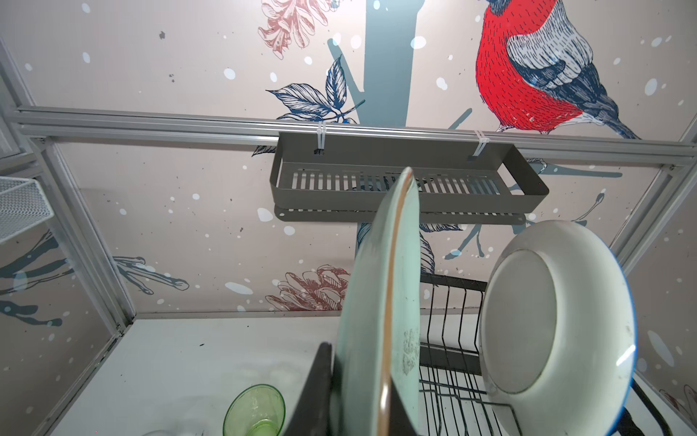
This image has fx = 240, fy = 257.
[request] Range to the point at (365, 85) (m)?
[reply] 0.428 meters
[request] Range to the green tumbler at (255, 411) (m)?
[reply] 0.392 meters
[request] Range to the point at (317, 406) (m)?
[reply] 0.064 meters
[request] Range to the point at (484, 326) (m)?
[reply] 0.310 meters
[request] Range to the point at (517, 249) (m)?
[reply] 0.281 meters
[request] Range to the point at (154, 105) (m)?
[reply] 0.410 meters
